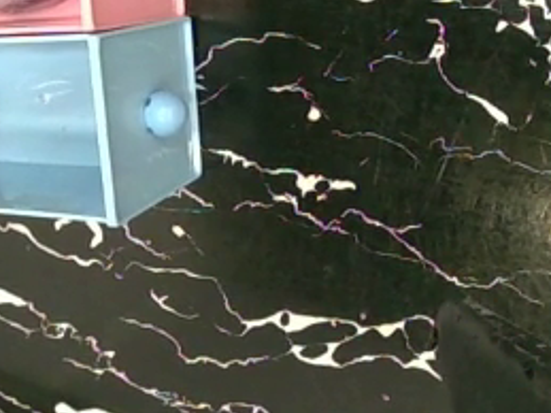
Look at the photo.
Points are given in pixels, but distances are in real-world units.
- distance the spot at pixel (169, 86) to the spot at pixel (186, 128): 2.4 cm.
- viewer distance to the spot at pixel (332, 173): 36.3 cm.
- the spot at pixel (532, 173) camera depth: 33.2 cm.
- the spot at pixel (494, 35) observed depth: 32.5 cm.
